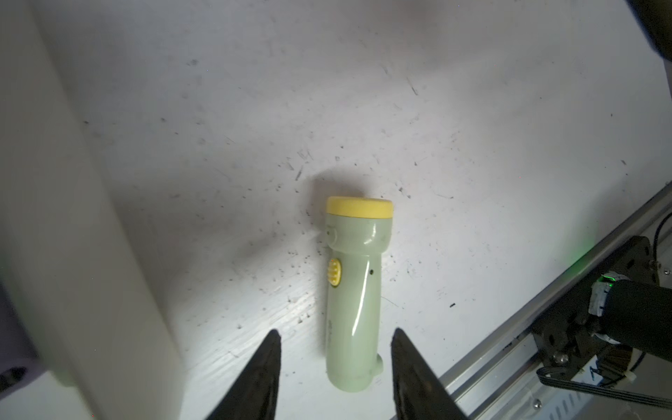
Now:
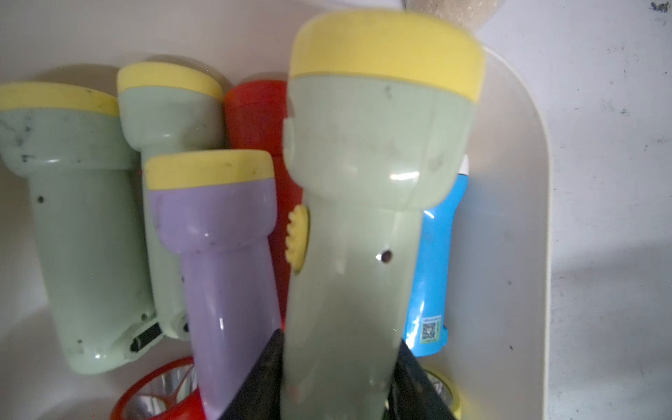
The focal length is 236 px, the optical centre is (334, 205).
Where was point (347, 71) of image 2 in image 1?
moved
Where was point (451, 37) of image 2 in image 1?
moved
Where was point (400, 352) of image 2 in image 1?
on the gripper
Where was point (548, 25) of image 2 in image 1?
out of view
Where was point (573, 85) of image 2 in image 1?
out of view
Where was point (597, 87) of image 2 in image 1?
out of view
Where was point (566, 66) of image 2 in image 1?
out of view
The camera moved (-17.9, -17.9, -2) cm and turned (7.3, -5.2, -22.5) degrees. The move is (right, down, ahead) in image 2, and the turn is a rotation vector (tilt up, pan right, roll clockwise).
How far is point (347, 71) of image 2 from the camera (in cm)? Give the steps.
Same point in image 1: it moved, so can't triangulate
Depth ≈ 5.2 cm
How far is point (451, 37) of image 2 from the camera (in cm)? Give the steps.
Same point in image 1: it moved, so can't triangulate
Depth ≈ 5.2 cm
